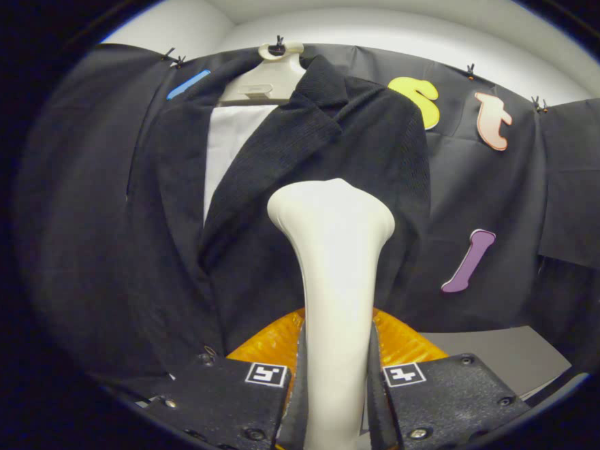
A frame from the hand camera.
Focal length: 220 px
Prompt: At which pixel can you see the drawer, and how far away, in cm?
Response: This photo doesn't show any drawer.

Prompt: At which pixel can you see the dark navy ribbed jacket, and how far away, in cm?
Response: (308, 173), 20.4cm

